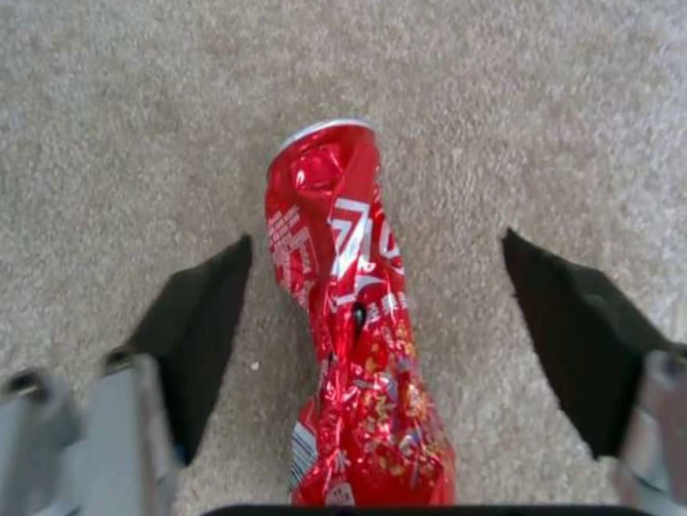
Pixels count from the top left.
Prompt: Locate the can and estimate the distance from the camera (cm).
Response: 349,321, 13.9 cm

Prompt: Guess how far the spot at 683,266 is from the lens.
Response: 21.8 cm

Prompt: Judge whether the spot at 562,182 lies more than 10 cm away from the camera.
Response: yes

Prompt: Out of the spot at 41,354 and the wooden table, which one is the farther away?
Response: no wooden table in view

